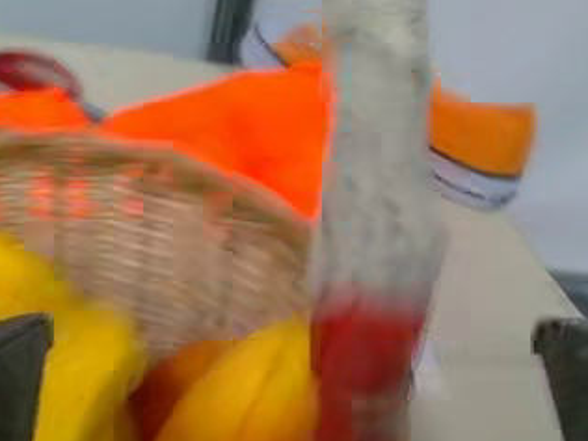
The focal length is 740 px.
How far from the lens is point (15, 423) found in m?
0.08

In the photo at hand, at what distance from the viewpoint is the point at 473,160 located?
0.54 metres

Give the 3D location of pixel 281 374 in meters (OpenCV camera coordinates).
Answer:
(-0.003, 0.041, 0.194)

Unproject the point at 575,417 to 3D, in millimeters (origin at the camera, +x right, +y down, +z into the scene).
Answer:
(35, 25, 93)

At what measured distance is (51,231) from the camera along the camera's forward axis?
0.877 ft

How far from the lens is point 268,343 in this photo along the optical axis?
20.6 cm

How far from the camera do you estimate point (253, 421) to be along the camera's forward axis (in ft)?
0.60

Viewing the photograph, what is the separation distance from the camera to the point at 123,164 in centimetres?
26.8

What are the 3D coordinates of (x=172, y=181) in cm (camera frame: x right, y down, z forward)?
(-4.5, -1.4, 27.2)

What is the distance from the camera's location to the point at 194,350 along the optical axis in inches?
9.86

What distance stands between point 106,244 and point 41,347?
0.18 meters

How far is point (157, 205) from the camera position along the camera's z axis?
0.901ft

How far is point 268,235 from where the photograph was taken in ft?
0.88

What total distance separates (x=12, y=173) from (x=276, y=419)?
141 millimetres
